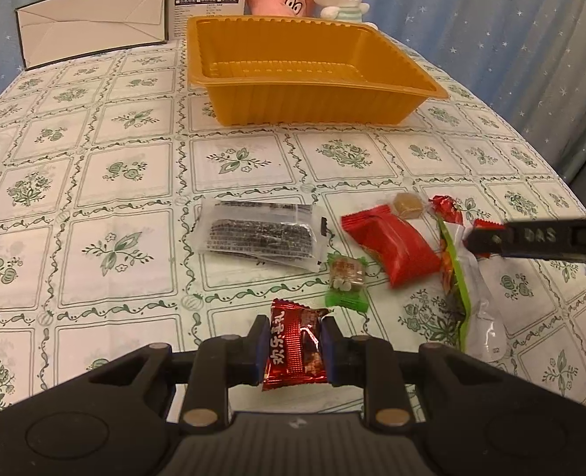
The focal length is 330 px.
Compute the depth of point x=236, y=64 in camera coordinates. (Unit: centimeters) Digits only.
39.4
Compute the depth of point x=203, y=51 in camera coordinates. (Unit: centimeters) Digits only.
36.1
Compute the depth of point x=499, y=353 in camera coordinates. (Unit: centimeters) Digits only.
16.7
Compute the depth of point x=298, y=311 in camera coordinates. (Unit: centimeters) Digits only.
15.2
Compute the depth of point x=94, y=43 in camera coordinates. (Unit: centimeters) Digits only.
40.0
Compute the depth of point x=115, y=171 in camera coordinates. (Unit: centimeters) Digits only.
24.9
